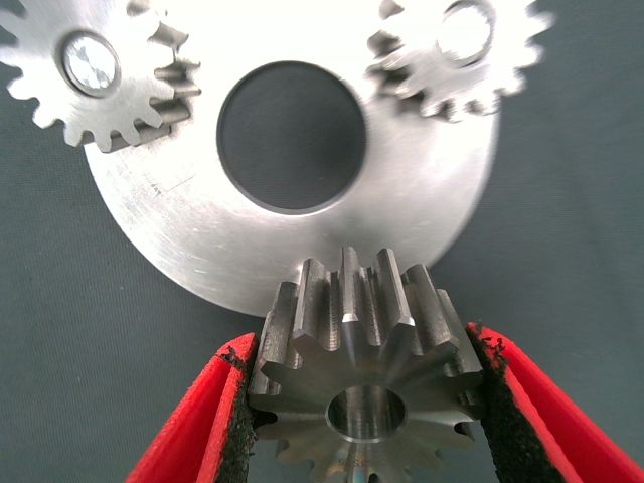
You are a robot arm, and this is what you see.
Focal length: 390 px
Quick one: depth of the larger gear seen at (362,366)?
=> Its depth is about 74 millimetres.
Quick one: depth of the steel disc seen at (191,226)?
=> Its depth is about 138 millimetres.
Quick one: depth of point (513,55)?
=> Its depth is about 97 millimetres.
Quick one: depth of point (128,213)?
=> Its depth is about 135 millimetres.
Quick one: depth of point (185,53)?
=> Its depth is about 116 millimetres.
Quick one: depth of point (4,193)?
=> Its depth is about 137 millimetres.
